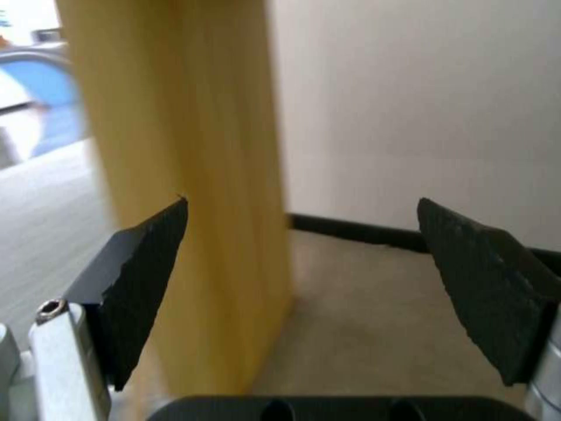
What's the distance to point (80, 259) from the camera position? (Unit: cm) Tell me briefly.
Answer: Maybe 93.7 centimetres.
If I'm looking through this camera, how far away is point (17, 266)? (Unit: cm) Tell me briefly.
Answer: Somewhere near 93.5 centimetres.
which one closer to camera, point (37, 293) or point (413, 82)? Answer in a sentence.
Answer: The nearer one is point (413, 82).
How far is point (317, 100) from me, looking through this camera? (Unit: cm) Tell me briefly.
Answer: About 77.1 centimetres from the camera.
